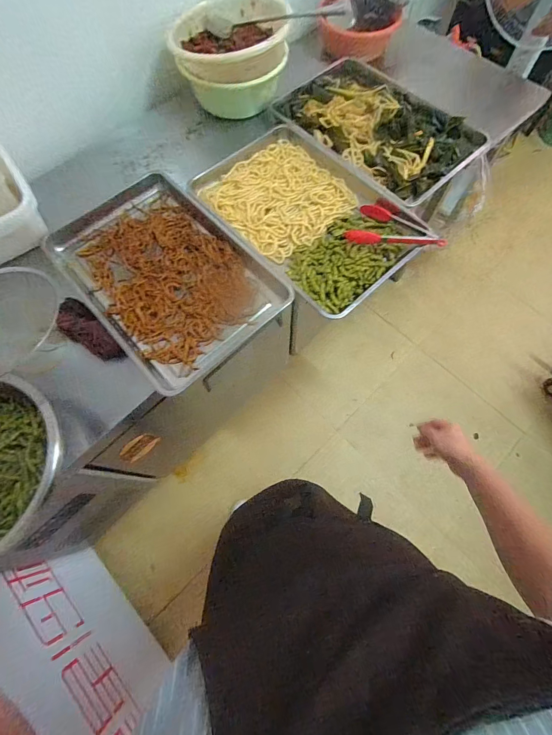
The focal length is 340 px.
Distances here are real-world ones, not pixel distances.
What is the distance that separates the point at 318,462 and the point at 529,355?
100.2cm

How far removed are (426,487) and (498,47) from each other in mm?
1643

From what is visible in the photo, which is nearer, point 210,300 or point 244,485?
point 210,300

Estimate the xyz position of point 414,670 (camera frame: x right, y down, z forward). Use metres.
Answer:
(0.083, 0.182, 0.203)

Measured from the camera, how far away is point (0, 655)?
727 mm

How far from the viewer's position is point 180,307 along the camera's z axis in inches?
31.29

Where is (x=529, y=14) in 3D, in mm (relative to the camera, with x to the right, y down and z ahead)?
(820, -1141, 1093)

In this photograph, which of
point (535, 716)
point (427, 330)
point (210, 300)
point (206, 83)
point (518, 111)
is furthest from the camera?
point (427, 330)

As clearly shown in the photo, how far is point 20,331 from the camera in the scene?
70.6cm

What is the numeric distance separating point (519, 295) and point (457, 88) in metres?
0.890

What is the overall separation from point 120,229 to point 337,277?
55.1 centimetres

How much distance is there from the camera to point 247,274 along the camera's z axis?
827 mm

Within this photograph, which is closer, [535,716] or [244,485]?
[535,716]

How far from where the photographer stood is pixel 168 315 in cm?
78.8

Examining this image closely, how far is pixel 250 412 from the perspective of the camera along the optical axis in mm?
1413

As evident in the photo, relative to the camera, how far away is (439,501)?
1197 millimetres

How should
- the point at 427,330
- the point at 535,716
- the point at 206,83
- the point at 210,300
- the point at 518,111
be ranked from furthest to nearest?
the point at 427,330 → the point at 518,111 → the point at 206,83 → the point at 210,300 → the point at 535,716

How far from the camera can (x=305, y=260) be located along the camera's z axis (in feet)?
2.716

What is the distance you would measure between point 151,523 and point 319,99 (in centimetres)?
148.0

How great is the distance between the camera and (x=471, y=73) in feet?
4.124

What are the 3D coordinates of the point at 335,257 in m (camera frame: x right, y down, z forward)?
(0.146, -0.267, 0.825)

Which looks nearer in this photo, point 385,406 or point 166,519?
point 166,519

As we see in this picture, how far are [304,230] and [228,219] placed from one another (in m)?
0.194
